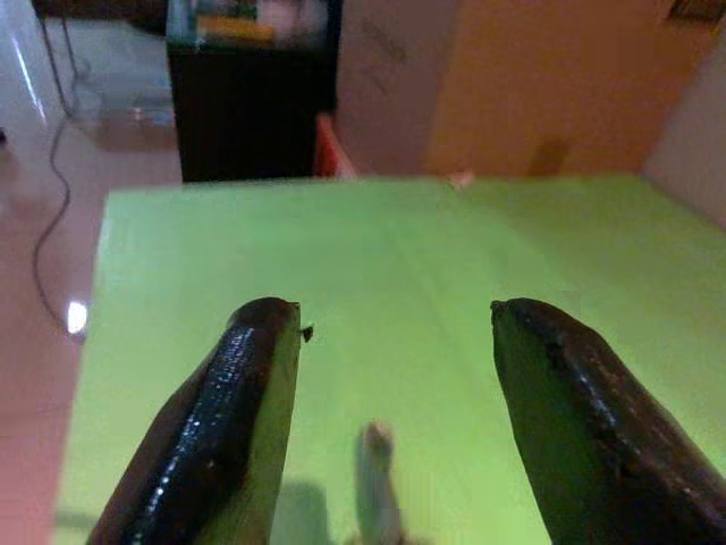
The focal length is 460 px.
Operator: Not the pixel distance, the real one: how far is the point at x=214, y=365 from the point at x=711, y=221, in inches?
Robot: 24.2 inches.
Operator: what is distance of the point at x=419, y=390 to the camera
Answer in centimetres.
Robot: 26.8 centimetres.
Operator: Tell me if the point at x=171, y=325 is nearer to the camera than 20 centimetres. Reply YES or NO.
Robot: NO.
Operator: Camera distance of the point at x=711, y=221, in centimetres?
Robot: 51.7 centimetres.
